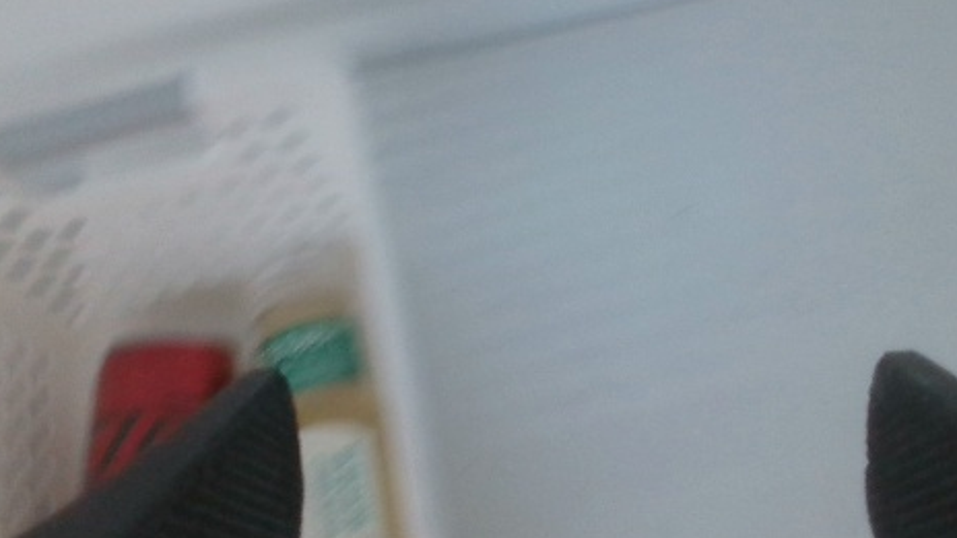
How would you describe where the tea bottle at (335, 481) is, relative to the fingers, on all three gripper axes?
A: right 8.4 cm, then down 15.5 cm, then forward 18.2 cm
B: left 8.4 cm, then down 15.5 cm, then forward 18.2 cm
C: right 8.4 cm, then up 15.5 cm, then forward 18.2 cm
D: left 8.4 cm, then up 15.5 cm, then forward 18.2 cm
B: left 8.4 cm, then down 15.5 cm, then forward 18.2 cm
